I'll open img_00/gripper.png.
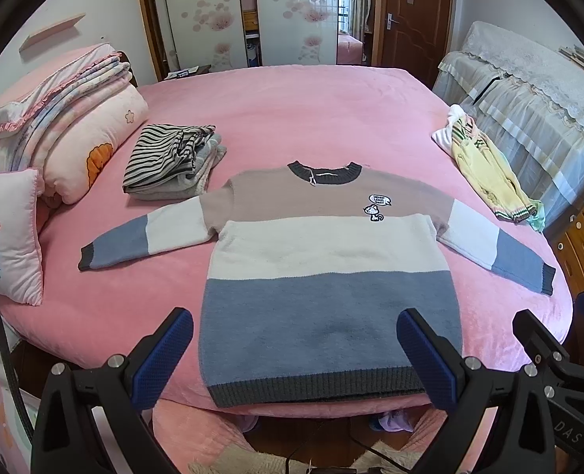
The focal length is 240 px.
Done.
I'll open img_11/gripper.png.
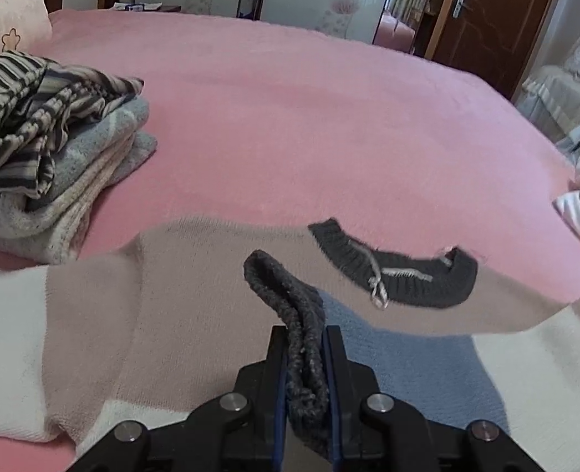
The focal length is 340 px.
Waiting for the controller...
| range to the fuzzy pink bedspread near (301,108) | 53.8cm |
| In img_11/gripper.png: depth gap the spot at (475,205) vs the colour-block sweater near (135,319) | 20.9cm |
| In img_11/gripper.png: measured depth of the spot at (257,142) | 42.7cm |
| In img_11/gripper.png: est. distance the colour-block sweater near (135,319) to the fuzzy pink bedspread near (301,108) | 44.1cm |
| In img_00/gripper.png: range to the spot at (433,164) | 59.6cm |
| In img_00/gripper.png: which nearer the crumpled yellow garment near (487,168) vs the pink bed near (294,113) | the crumpled yellow garment |
